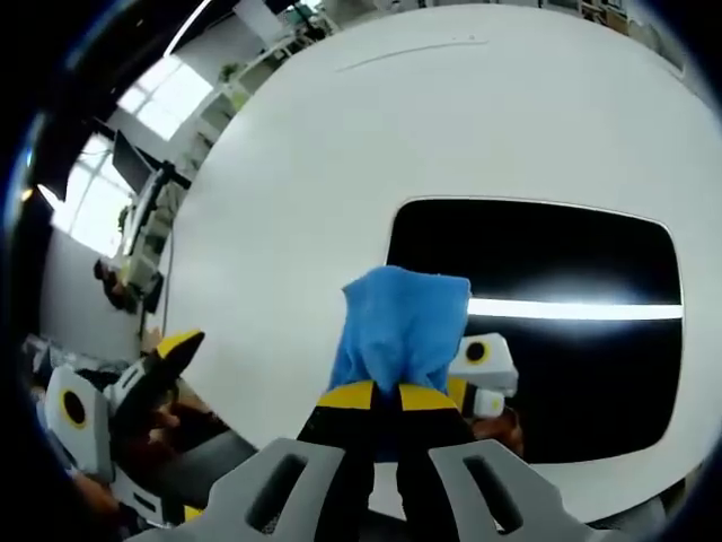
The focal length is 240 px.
nearer the camera, the surface at 428,150 or the surface at 313,167 = The surface at 428,150.
the surface at 385,97 depth estimate = 23.7 cm.
the surface at 362,206–the surface at 544,271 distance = 14.5 cm.
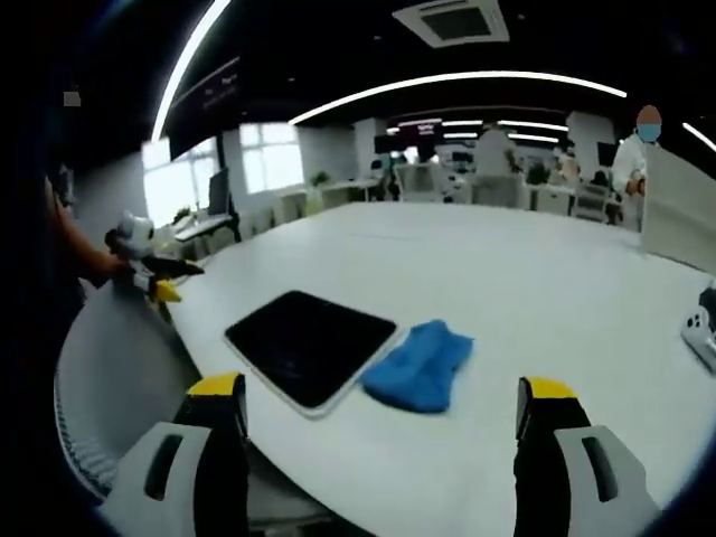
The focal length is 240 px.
nearer the camera, the surface at 566,304 or the surface at 564,245 = The surface at 566,304.
the surface at 222,264 depth estimate = 65.2 cm.
the surface at 250,186–the surface at 321,460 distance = 529.9 cm.
